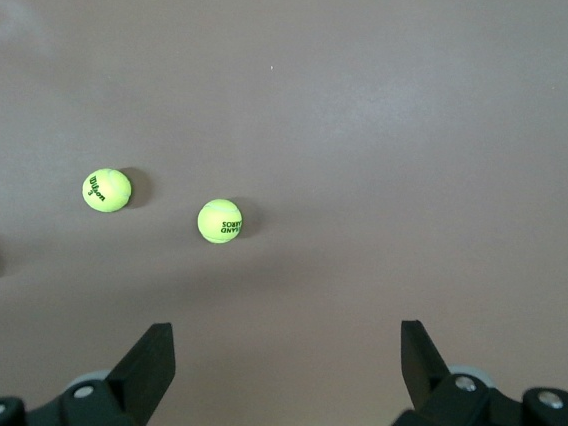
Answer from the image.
How far apart are the fingertips and the tennis ball at pixel [218, 218]? Answer in metres. 0.443 meters
